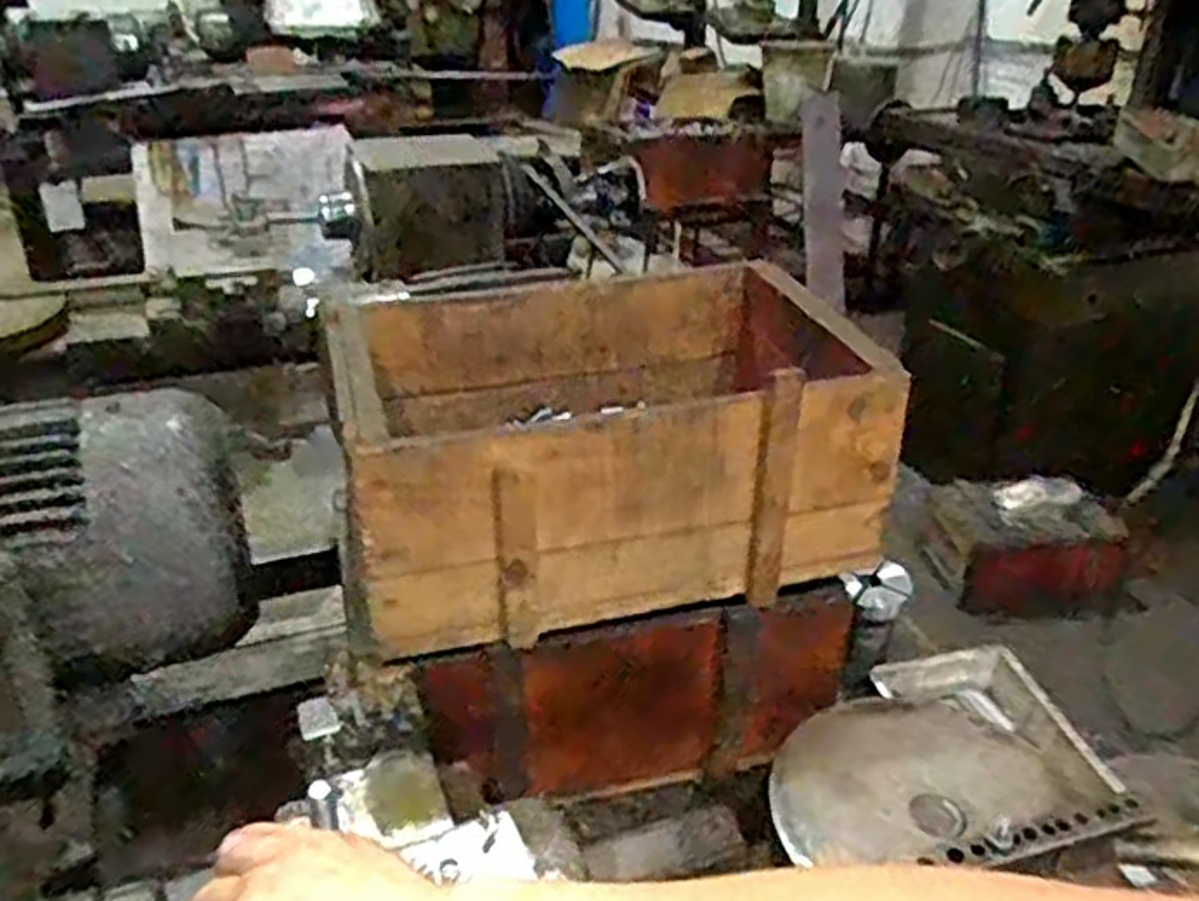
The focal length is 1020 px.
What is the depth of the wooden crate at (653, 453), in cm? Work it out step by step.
Opposite edges: (345, 483), (905, 427)
True size ≈ 41.1 cm
Size in the image = √((905 − 345)² + (483 − 427)²) = 563 px
Depth = focal length × true size / size in the image = 1020 × 41.1 / 563 = 74.5 cm
